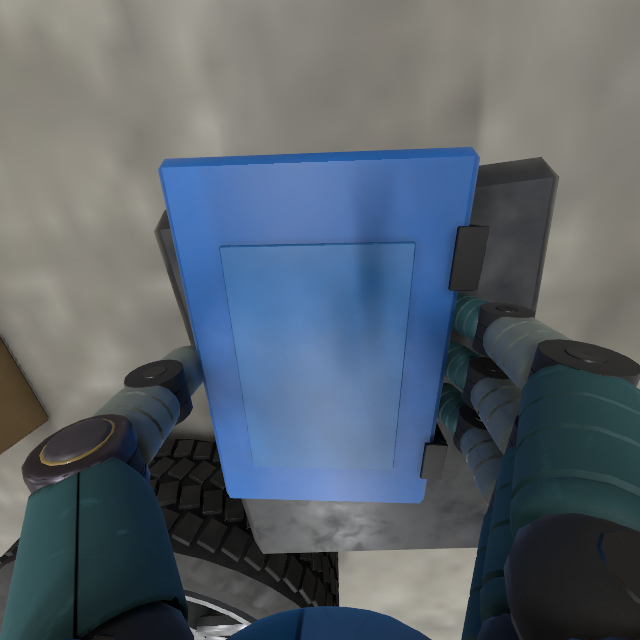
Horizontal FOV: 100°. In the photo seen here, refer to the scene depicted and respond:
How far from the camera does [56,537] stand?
7.5 cm

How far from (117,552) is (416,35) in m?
0.49

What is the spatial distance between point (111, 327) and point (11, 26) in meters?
0.40

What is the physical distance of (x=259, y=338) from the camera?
0.17 m

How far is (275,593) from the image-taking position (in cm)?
38.9

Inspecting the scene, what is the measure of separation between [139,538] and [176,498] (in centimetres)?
43.8

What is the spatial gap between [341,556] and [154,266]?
2.595 feet

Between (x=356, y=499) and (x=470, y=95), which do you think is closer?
(x=356, y=499)

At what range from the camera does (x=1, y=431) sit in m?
0.47

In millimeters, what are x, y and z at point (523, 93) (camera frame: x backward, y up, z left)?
(-328, 277, -249)

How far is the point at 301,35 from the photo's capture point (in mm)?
317

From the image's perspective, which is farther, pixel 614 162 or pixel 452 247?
pixel 614 162

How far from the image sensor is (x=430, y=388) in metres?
0.18

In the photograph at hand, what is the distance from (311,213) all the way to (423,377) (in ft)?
0.41

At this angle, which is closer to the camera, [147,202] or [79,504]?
[79,504]

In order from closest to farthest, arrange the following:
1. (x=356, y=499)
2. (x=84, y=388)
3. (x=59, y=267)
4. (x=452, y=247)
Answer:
(x=452, y=247), (x=356, y=499), (x=59, y=267), (x=84, y=388)

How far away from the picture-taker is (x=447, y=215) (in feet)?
0.47

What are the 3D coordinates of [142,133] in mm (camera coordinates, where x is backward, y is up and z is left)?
(-360, 250, 238)

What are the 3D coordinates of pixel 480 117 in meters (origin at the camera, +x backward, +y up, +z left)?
(-0.338, 0.256, -0.203)

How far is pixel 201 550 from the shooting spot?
37.6 centimetres

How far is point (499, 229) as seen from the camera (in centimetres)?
20.0

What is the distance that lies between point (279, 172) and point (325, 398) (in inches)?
5.54

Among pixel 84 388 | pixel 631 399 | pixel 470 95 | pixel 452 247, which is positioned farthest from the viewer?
pixel 84 388
